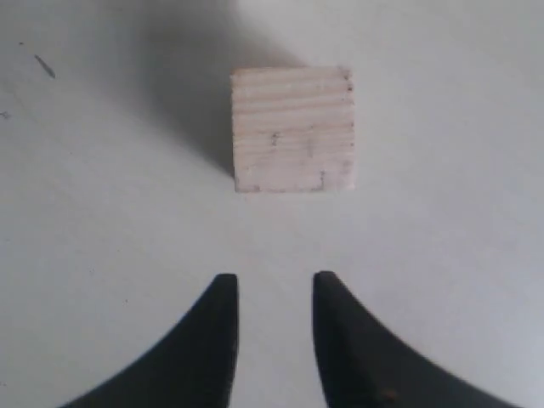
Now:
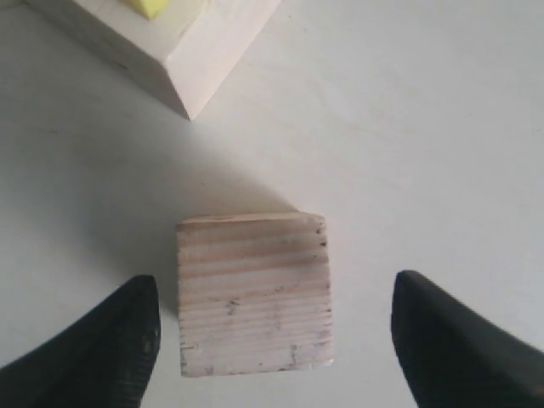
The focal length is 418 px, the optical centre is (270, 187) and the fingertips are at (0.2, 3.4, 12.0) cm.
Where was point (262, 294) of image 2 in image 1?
[299, 130]
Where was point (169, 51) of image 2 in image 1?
out of view
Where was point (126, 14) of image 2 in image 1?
out of view
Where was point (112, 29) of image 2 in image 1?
out of view
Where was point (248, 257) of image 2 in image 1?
[288, 99]
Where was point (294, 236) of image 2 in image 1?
[326, 82]
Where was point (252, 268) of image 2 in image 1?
[291, 107]
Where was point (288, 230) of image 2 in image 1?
[321, 77]
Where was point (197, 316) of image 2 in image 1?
[247, 145]
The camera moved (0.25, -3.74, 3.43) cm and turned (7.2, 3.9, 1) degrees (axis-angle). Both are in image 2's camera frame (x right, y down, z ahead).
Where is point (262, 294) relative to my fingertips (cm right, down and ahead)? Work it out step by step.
Match in image 1: (299, 130)
Lens distortion: small
Corrected for the turn = (299, 130) rotated by (-7.2, -3.9, -1) degrees = (270, 183)
Parallax in y = 183 − 294 = -111 px
Pixels from centre = 183 − 187 = -4 px
Depth = (focal length × move down − pixels from centre × move ahead) ÷ parallax = (418 × (-3.74) − (-4) × 3.43) ÷ (-111) = (-1563.32 − (-13.72)) ÷ (-111) = -1549.6 ÷ (-111) = 14.0 cm
Right of the camera = (x − centre x) × depth ÷ focal length = (262 − 270) × 14.0 ÷ 418 = -0.3 cm
Down from the camera = (y − centre y) × depth ÷ focal length = (294 − 187) × 14.0 ÷ 418 = 3.6 cm
From the fingertips = (right, down, depth) − fingertips = (-0.3, 3.6, 14.0) − (0.2, 3.4, 12.0) = (-0.5, 0.2, 2.0) cm
Between the fingers? no
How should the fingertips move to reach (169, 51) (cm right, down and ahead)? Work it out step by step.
Match in image 1: out of view, so can't triangulate
Depth by eye ≈ 11.1 cm
Right of the camera = (x − centre x) × depth ÷ focal length = (169 − 270) × 11.1 ÷ 418 = -2.7 cm
Down from the camera = (y − centre y) × depth ÷ focal length = (51 − 187) × 11.1 ÷ 418 = -3.6 cm
From the fingertips = (right, down, depth) − fingertips = (-2.7, -3.6, 11.1) − (0.2, 3.4, 12.0) = (-2.9, -7.0, -0.9) cm
Between the fingers? no
